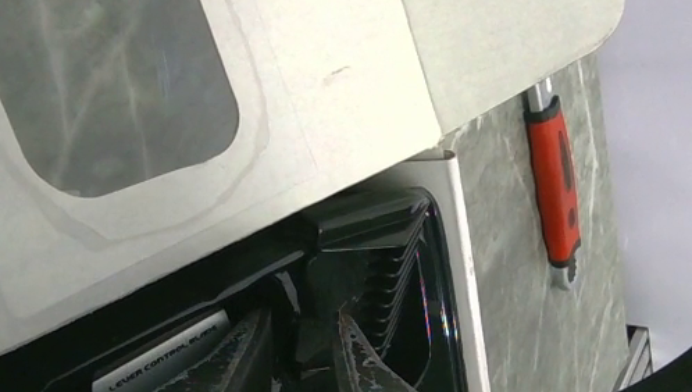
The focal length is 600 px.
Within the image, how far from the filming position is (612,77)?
1.689ft

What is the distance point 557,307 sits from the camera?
0.421 m

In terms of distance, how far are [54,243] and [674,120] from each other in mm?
521

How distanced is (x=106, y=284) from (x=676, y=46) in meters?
0.497

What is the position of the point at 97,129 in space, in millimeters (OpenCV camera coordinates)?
(-66, -17, 160)

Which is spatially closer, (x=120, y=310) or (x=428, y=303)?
(x=120, y=310)

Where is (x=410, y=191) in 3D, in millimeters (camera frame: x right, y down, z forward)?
(18, -1, 175)

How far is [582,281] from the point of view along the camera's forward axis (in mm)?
460

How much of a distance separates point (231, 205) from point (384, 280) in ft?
0.197

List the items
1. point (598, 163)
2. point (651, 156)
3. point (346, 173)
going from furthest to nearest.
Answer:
point (651, 156) > point (598, 163) > point (346, 173)

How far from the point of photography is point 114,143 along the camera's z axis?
0.163m

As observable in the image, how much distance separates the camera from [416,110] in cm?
16.9

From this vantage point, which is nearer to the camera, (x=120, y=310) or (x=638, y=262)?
(x=120, y=310)

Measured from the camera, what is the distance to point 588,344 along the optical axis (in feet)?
1.567

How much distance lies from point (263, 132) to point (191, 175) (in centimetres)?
2.1

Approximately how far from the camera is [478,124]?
325mm

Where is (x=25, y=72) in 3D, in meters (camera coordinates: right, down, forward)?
(-0.078, -0.030, 0.146)

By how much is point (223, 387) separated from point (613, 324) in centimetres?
51.7

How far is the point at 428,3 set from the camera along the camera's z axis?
168 mm

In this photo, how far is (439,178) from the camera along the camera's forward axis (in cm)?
17.8

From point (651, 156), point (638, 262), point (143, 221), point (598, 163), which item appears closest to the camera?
point (143, 221)

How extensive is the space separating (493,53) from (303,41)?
0.056 m
